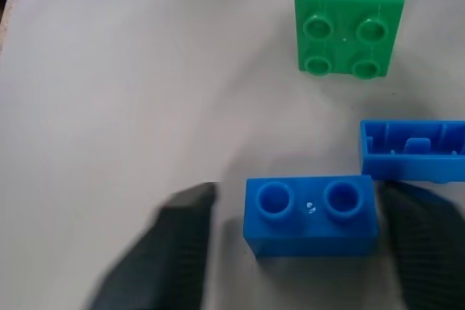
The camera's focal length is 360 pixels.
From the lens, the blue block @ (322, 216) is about 8.5 cm away.
